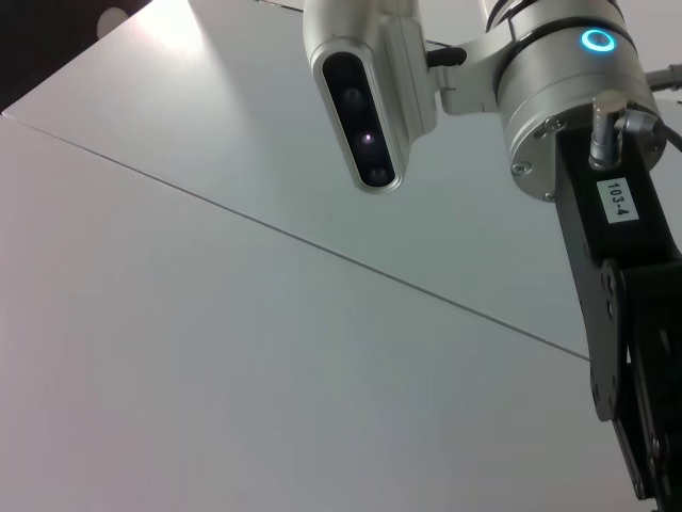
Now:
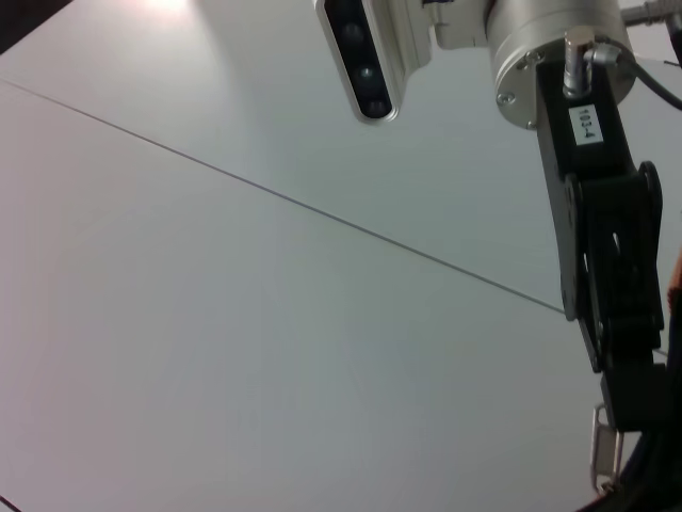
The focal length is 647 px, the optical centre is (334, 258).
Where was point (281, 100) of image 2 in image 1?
[294, 141]
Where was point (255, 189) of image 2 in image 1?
[266, 229]
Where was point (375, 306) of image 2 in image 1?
[387, 350]
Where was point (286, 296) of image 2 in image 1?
[295, 338]
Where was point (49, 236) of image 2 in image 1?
[60, 276]
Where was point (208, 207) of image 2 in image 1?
[219, 247]
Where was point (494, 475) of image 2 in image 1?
out of view
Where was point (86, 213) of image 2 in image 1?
[98, 254]
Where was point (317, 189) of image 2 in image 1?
[328, 229]
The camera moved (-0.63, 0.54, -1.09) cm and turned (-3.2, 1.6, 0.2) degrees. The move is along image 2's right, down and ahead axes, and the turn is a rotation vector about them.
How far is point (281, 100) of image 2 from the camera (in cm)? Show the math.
Same point in image 1: (294, 141)
Lens distortion: small
Without the rotation = (294, 141) rotated by (3.2, -1.6, -0.2) degrees = (275, 103)
Shift in x = 275 - 281 = -6 px, too small to triangulate
Estimated depth ≈ 75.8 cm
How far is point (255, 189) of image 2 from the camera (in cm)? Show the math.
Same point in image 1: (266, 229)
Lens distortion: small
Without the rotation = (266, 229) rotated by (3.2, -1.6, -0.2) degrees = (247, 193)
Shift in x = 247 - 255 = -8 px, too small to triangulate
Estimated depth ≈ 67.8 cm
